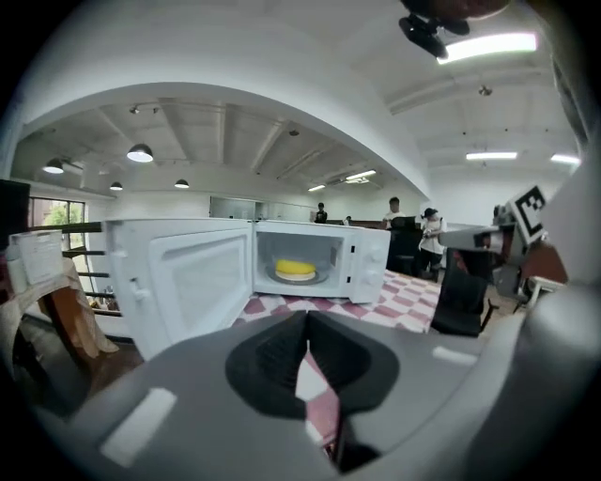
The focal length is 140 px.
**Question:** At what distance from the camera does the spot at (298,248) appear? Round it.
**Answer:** 70 cm.

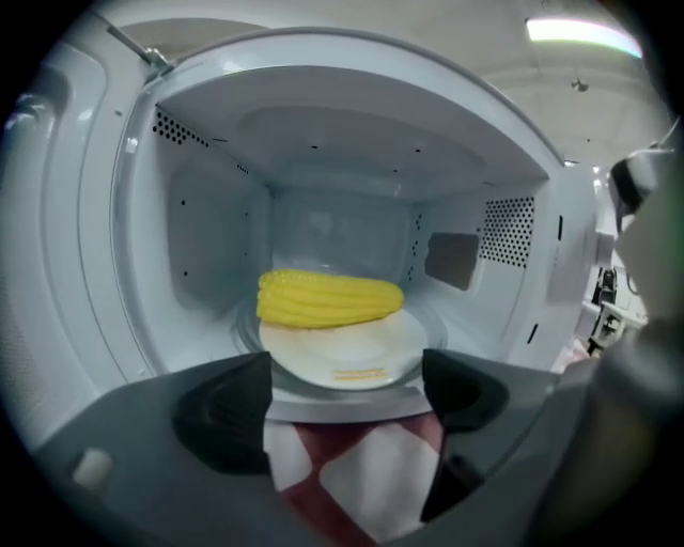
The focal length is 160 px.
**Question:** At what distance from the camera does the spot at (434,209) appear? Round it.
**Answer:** 25 cm.

